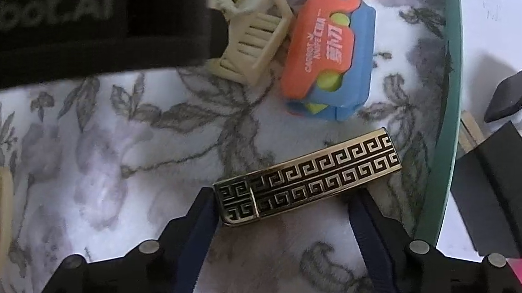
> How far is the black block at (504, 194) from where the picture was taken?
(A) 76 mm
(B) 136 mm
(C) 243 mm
A
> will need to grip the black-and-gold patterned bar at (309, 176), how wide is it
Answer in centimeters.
2.0 cm
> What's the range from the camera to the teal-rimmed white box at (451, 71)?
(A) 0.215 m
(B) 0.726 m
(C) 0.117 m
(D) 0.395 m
C
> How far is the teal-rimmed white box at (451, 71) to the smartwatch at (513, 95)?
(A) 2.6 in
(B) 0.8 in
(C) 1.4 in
C
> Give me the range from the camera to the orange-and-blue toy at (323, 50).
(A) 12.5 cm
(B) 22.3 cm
A
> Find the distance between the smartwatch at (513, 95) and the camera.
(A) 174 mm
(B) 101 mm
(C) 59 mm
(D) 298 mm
B
